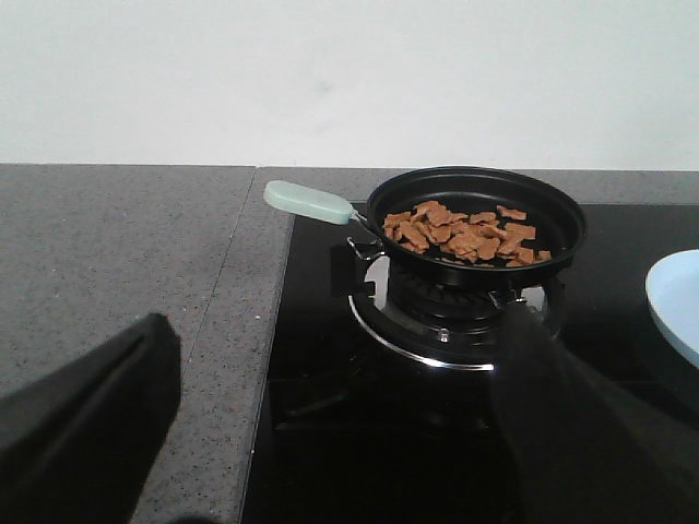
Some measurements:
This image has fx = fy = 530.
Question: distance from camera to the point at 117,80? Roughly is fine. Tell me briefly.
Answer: Roughly 637 millimetres.

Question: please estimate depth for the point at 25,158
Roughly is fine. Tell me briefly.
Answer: 692 millimetres or so.

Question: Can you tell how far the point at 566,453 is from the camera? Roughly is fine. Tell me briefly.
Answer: Estimated at 86 millimetres.

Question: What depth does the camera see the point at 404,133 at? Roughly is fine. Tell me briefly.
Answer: Estimated at 675 millimetres.

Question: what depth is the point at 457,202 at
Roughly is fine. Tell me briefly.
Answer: Looks like 478 millimetres.

